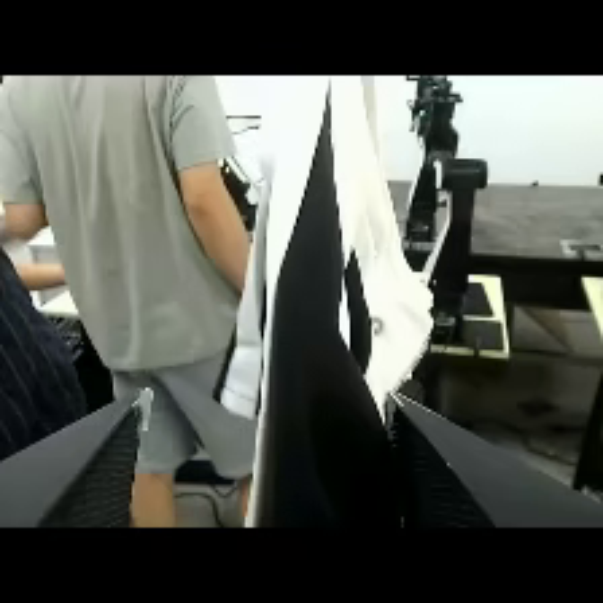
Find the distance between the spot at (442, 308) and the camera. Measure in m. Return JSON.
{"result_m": 1.82}
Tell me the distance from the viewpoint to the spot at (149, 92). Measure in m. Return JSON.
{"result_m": 1.04}
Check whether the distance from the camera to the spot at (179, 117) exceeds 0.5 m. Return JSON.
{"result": true}
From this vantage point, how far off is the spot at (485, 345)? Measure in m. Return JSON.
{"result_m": 1.73}
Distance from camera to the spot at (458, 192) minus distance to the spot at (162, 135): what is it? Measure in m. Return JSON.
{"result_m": 0.65}
